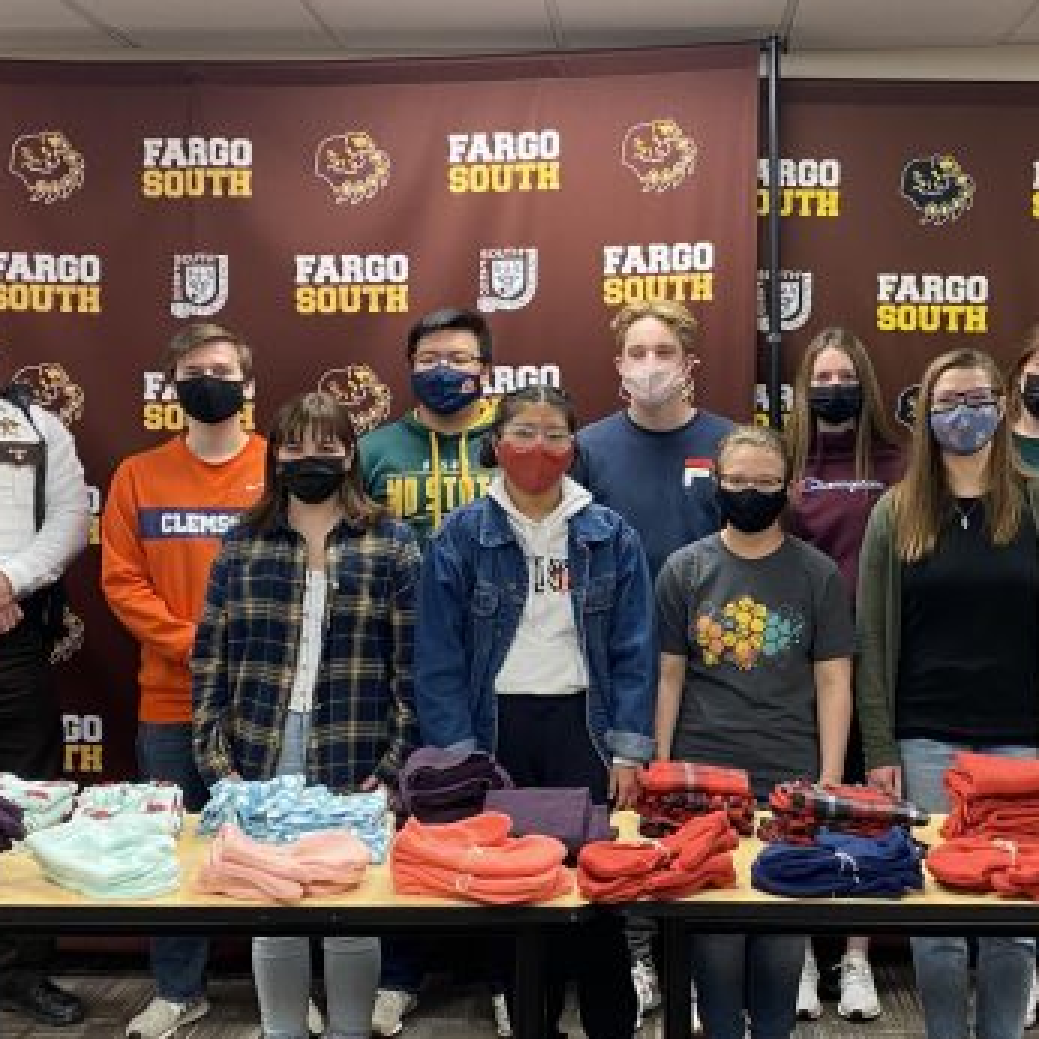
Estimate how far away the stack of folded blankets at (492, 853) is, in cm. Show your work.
Endpoints: (388, 860), (565, 860)
True size: about 29.2 cm
Size in the image = 565 - 388 = 177 px
Focal length: about 1460 px
Depth = focal length * true size / size in the image = 1460 * 29.2 / 177 = 240.9 cm
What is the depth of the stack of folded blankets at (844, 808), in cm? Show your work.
Endpoints: (760, 821), (927, 820)
True size: about 29.6 cm
Size in the image = sqrt((927 - 760)^2 + (821 - 820)^2) = 167 px
Depth = focal length * true size / size in the image = 1460 * 29.6 / 167 = 258.8 cm
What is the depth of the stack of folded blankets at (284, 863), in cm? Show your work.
Endpoints: (202, 861), (368, 869)
True size: about 27.8 cm
Size in the image = sqrt((368 - 202)^2 + (869 - 861)^2) = 166 px
Depth = focal length * true size / size in the image = 1460 * 27.8 / 166 = 244.5 cm
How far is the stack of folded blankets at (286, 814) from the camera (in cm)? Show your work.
Endpoints: (208, 799), (393, 830)
True size: about 34.0 cm
Size in the image = sqrt((393 - 208)^2 + (830 - 799)^2) = 188 px
Depth = focal length * true size / size in the image = 1460 * 34.0 / 188 = 264.0 cm
